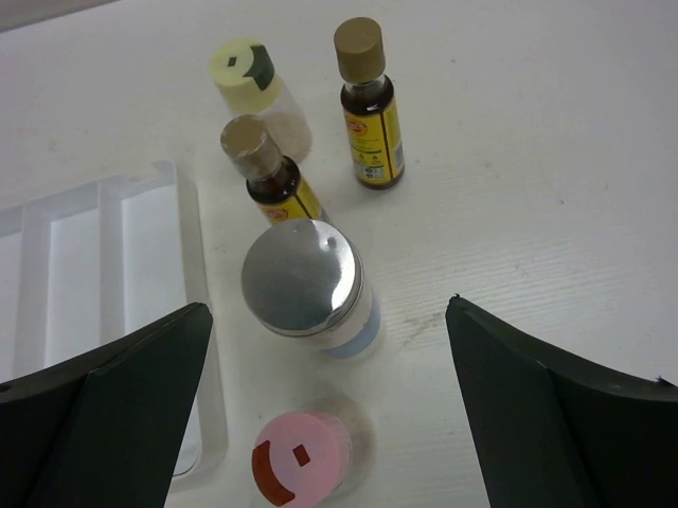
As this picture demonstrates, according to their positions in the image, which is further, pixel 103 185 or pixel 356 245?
pixel 103 185

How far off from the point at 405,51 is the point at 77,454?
1.435 ft

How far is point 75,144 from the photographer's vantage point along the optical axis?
45.7 centimetres

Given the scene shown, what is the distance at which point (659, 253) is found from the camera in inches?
12.35

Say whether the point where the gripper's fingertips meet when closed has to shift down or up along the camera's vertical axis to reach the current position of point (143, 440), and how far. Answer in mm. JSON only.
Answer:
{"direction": "down", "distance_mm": 25}

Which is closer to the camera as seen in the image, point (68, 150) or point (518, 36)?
point (518, 36)

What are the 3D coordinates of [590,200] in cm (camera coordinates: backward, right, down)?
(-33.6, 20.4, -4.7)

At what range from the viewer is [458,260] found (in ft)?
1.11

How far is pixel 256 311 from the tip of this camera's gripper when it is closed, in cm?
5.8

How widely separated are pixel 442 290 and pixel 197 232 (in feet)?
0.74

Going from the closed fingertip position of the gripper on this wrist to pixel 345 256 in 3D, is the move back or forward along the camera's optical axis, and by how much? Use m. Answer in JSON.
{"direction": "forward", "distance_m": 0.047}

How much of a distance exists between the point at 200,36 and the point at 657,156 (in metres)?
0.48

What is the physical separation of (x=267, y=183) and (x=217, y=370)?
0.17 meters

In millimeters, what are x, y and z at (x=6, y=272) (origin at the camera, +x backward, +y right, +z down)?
(-411, -334, 15)

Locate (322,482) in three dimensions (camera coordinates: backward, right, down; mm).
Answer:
(-210, -9, 114)

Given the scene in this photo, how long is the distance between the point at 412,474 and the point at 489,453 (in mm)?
213

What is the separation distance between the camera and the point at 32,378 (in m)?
0.08

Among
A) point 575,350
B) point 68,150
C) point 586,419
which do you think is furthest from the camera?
point 68,150

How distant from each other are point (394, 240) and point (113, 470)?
0.29 m

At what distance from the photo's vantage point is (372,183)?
0.36 m

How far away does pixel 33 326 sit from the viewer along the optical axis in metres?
0.38

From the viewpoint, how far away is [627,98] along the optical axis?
0.36 meters

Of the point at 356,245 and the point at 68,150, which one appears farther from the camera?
the point at 68,150

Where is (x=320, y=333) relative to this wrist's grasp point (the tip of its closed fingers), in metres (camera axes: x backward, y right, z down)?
(-0.047, -0.005, 0.016)

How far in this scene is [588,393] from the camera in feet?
0.21

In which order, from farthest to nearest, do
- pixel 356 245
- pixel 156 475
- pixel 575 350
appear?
pixel 356 245 → pixel 575 350 → pixel 156 475

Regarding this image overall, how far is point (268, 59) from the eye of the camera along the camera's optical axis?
30.9 cm
